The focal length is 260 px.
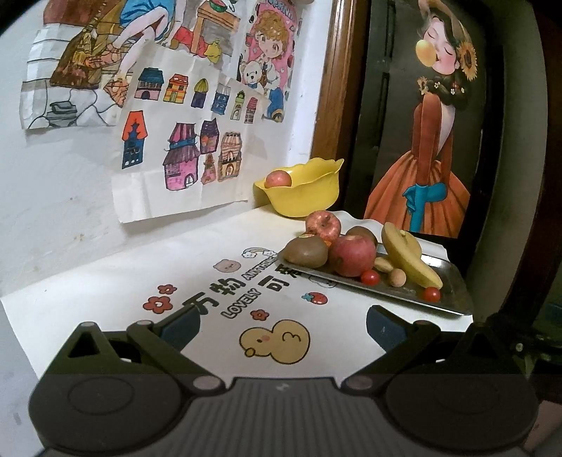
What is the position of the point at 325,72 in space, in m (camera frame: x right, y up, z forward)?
(0.127, 0.520, 0.657)

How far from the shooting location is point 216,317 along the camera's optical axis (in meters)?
0.242

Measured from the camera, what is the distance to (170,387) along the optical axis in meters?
0.054

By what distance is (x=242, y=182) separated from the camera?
1.889 feet

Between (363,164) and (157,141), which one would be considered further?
(363,164)

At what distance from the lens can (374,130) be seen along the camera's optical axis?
883mm

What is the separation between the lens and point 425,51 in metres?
0.763

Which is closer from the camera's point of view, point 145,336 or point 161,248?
point 145,336

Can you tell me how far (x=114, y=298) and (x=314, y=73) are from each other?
779mm

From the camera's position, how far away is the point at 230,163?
51.4cm

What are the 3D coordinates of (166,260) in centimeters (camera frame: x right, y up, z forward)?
(-15.7, -2.2, 32.7)

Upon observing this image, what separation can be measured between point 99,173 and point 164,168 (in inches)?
4.54

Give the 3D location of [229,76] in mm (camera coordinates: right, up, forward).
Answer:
(-101, 319, 415)

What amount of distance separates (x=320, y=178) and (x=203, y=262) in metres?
0.309

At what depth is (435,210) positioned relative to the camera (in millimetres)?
1043

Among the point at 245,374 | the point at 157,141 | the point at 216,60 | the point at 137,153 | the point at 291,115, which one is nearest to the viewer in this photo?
the point at 245,374

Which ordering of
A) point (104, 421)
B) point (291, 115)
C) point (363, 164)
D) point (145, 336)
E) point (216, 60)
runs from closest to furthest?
1. point (104, 421)
2. point (145, 336)
3. point (216, 60)
4. point (291, 115)
5. point (363, 164)

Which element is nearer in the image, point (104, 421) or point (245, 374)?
point (104, 421)

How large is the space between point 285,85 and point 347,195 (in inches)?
19.69

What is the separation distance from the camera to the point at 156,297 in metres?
0.248

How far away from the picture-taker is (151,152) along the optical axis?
1.074 ft

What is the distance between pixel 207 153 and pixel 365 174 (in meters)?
0.696

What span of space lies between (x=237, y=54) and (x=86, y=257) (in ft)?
1.461
